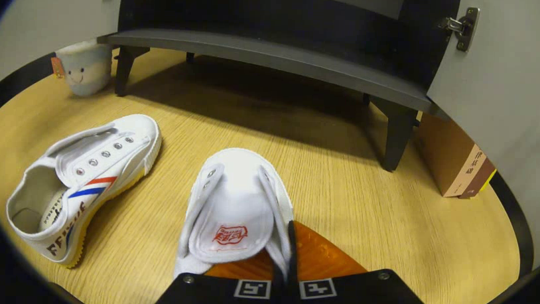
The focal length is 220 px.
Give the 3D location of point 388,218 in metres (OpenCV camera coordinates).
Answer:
(0.129, 0.089, 0.200)

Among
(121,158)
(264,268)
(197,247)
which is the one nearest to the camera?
(264,268)

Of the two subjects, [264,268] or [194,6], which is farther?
[194,6]

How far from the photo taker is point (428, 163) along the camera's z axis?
0.935 feet

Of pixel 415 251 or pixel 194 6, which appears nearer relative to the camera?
pixel 415 251

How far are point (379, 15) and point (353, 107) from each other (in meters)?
0.250

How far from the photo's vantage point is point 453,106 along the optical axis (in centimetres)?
13.6

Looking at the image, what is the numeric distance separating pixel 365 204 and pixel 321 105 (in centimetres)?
23.7

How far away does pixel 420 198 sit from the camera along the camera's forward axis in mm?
228

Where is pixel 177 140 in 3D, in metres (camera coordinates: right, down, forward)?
(-0.115, -0.014, 0.246)

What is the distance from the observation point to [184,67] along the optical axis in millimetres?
424

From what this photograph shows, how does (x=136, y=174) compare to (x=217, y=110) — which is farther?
(x=217, y=110)

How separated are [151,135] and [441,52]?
0.370 m

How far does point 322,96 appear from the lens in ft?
1.363

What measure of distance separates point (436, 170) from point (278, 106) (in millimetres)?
293

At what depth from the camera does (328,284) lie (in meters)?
0.069

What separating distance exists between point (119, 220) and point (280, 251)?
150 millimetres

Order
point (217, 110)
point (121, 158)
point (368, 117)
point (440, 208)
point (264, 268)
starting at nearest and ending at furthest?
point (264, 268)
point (121, 158)
point (440, 208)
point (217, 110)
point (368, 117)

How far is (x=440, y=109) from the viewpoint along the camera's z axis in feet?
0.573

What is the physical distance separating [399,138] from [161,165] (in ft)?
0.948

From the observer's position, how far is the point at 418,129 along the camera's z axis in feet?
1.111

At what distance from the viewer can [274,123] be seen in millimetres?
309

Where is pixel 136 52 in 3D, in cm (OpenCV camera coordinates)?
(-22.0, -17.1, 25.6)
